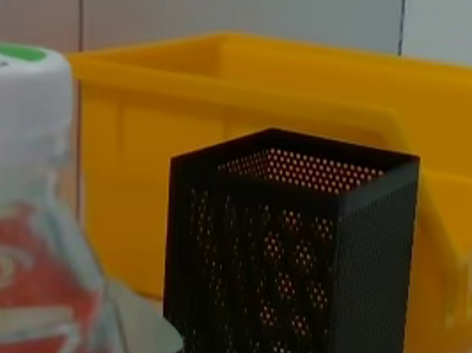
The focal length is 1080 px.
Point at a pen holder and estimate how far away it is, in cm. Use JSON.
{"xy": [290, 240], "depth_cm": 37.7}
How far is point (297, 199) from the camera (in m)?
0.373
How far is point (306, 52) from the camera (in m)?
0.620
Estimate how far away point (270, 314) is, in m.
0.385
